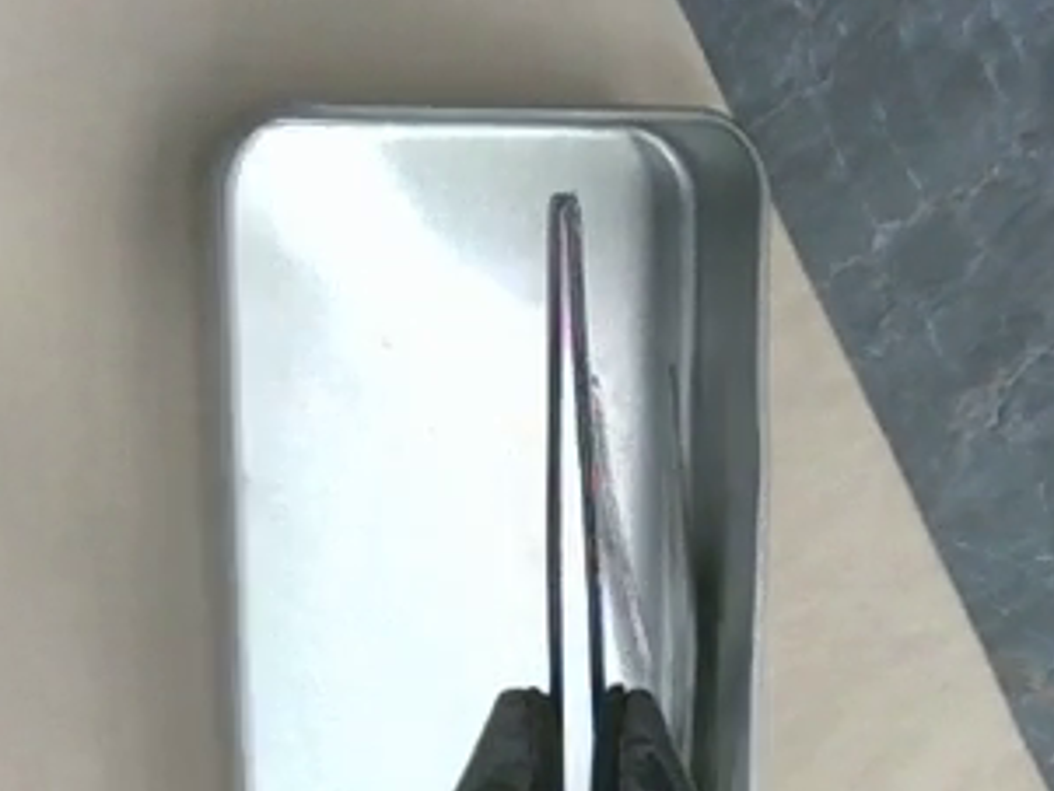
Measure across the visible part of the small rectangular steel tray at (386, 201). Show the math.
Real size ≈ 9.1 cm
Edge pixels: (232, 542), (761, 542)
Apparent size = 761 - 232 = 529 px
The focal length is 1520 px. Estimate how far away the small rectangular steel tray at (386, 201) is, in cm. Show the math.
Distance from the camera = focal length × real size / apparent size = 1520 × 9.1 / 529 = 26.1 cm
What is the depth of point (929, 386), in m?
0.296
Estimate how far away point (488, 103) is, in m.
0.250
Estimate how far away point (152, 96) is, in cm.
23.1
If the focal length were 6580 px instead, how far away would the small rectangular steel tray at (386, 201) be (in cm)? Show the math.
Distance from the camera = focal length × real size / apparent size = 6580 × 9.1 / 529 = 113.2 cm
